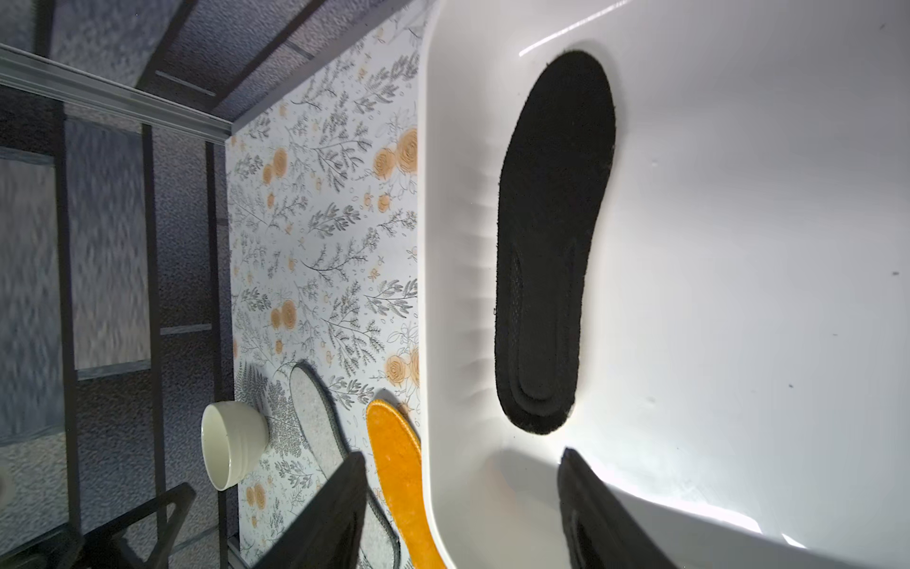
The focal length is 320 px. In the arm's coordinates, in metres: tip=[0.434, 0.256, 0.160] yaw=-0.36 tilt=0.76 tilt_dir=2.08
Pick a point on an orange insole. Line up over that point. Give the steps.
Orange insole: pixel (393, 439)
Spot straight below the gripper: (590, 369)
Error right in the image ~ -0.186 m
Error up in the image ~ -0.093 m
Image right, in the arm's axes = (cos(yaw), sin(yaw)) = (cos(-0.36), sin(-0.36)) = (0.936, -0.352)
Image up, in the arm's axes = (-sin(yaw), cos(yaw)) = (0.352, 0.936)
Move = error right * image right + error up * image up = -0.186 * (0.936, -0.352) + (-0.093) * (0.352, 0.936) = (-0.207, -0.022) m
Target = tip + move = (0.434, 0.256) + (-0.207, -0.022) = (0.227, 0.234) m
Distance to move = sqrt((-0.207)**2 + (-0.022)**2) = 0.208 m
Lined up already (within 0.02 m)? 0.208 >= 0.02, so no
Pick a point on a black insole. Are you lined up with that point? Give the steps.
Black insole: pixel (557, 162)
Spot straight below the gripper: (590, 369)
Error right in the image ~ -0.018 m
Error up in the image ~ 0.129 m
Image right, in the arm's axes = (cos(yaw), sin(yaw)) = (cos(-0.36), sin(-0.36)) = (0.936, -0.352)
Image up, in the arm's axes = (-sin(yaw), cos(yaw)) = (0.352, 0.936)
Move = error right * image right + error up * image up = -0.018 * (0.936, -0.352) + 0.129 * (0.352, 0.936) = (0.029, 0.127) m
Target = tip + move = (0.434, 0.256) + (0.029, 0.127) = (0.463, 0.383) m
Distance to move = sqrt(0.029**2 + 0.127**2) = 0.130 m
Lined up (within 0.02 m)? 0.130 >= 0.02, so no
